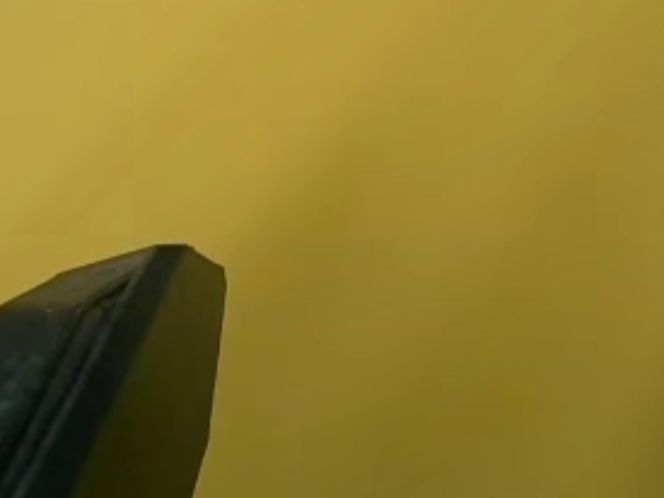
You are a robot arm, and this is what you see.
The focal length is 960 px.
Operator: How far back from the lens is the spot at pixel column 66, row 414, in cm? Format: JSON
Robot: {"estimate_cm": 6.7}
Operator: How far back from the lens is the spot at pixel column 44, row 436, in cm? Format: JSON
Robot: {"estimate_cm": 6.6}
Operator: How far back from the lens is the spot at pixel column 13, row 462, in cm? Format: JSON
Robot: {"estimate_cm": 6.4}
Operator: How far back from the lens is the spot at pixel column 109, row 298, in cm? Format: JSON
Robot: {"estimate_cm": 7.9}
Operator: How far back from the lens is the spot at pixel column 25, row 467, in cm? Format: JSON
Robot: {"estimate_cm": 6.4}
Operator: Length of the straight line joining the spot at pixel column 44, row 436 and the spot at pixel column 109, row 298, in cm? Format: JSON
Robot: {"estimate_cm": 1.6}
